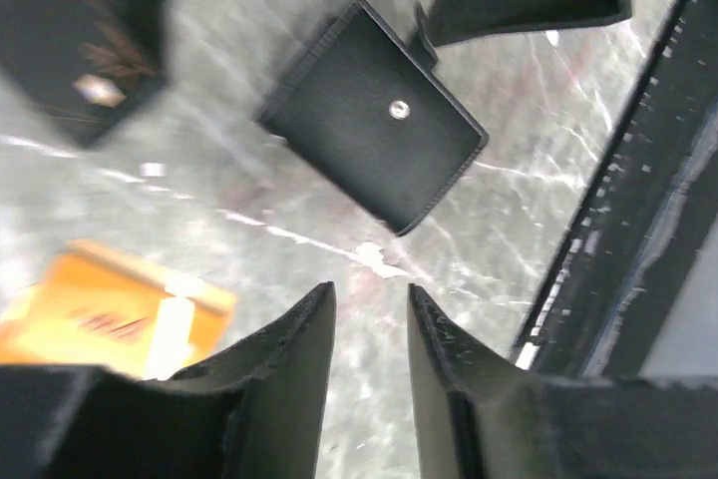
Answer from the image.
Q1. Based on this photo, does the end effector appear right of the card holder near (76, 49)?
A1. yes

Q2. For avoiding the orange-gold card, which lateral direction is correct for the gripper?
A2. right

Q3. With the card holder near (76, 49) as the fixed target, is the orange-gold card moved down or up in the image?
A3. up

